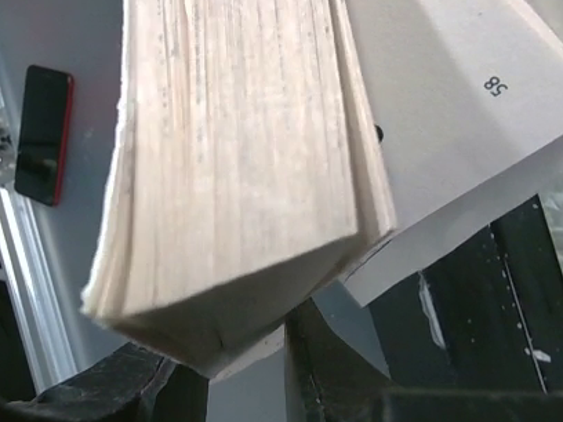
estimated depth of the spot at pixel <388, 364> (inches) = 18.4
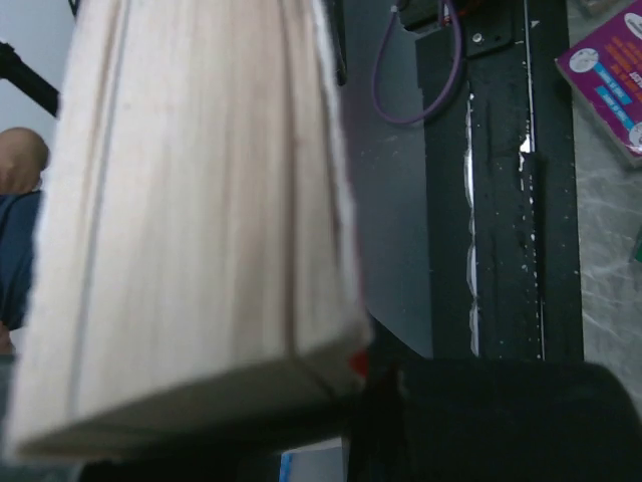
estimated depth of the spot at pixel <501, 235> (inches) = 16.9
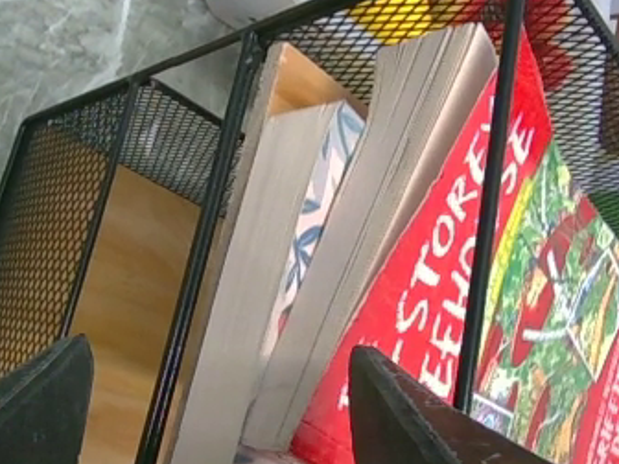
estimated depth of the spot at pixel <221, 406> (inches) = 7.1
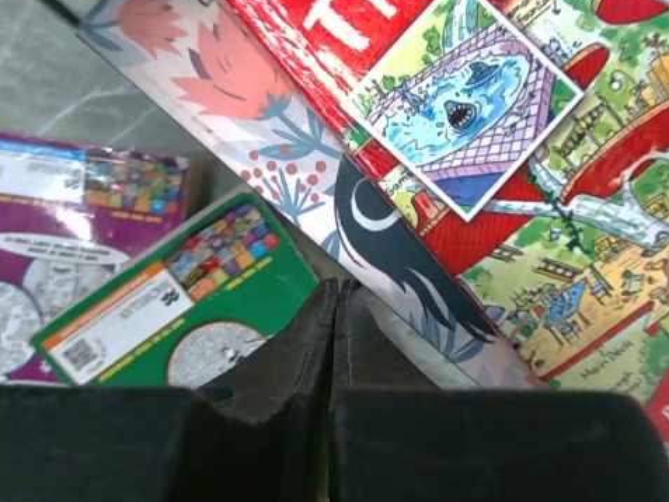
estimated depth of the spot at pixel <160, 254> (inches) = 10.7
